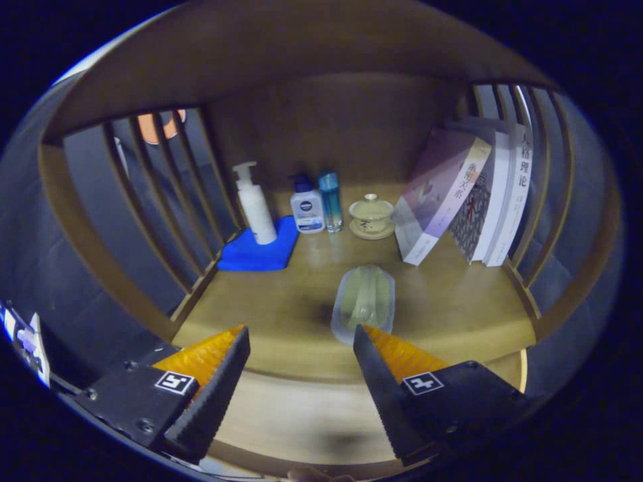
Operator: how far behind pixel (159, 323), depth-wise, is pixel (264, 93) (meters)? Round it.
Robot: 0.08 m.
Operator: Compared with the wooden countertop located at (271, 314), is the small lotion bottle located at (307, 210) closer to the camera? (yes/no)
Robot: No.
Operator: Tell me the distance from the viewpoint to the saucer located at (378, 235). [meters] Round it.
Robot: 0.39 m.
Operator: Say how far the blue cloth located at (260, 254) is from the saucer located at (378, 235). [meters] Round it.
Robot: 0.22 m.
Operator: Given the white pump bottle located at (256, 204) and pixel (216, 301), return the one farther from the camera.
Robot: The white pump bottle located at (256, 204).
Operator: Which object has the greater depth, pixel (345, 353) or the slim blue bottle located at (330, 199)?
Robot: The slim blue bottle located at (330, 199).
